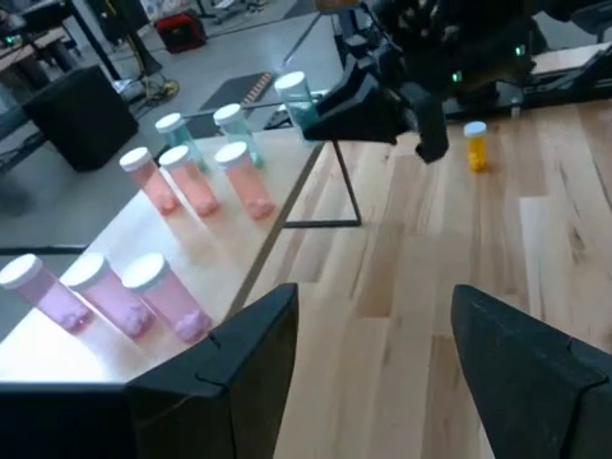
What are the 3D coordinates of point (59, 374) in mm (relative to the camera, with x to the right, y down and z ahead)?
(-163, 97, 289)

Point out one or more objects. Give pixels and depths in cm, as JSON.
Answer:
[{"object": "shelf", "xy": [87, 333], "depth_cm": 31.0}]

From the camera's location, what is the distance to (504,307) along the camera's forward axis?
8.7 cm

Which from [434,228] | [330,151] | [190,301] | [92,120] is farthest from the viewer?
[92,120]

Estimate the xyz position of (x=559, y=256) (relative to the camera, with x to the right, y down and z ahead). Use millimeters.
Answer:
(253, 27, 388)

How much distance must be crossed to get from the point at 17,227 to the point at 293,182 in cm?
315.6

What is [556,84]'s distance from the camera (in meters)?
0.56

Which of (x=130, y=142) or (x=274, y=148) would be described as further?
(x=130, y=142)

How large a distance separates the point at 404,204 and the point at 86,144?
321.4 centimetres

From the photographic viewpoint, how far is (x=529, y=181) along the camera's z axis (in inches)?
18.78

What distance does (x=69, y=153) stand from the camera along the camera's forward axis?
10.671 ft

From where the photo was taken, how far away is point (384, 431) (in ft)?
1.08

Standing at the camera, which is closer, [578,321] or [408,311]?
[578,321]

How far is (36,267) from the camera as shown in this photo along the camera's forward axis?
0.29m

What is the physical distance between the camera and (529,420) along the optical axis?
6.8 cm

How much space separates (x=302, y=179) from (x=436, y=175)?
24.2 centimetres

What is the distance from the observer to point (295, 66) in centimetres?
340.3

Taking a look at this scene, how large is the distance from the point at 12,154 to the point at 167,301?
385.4 cm
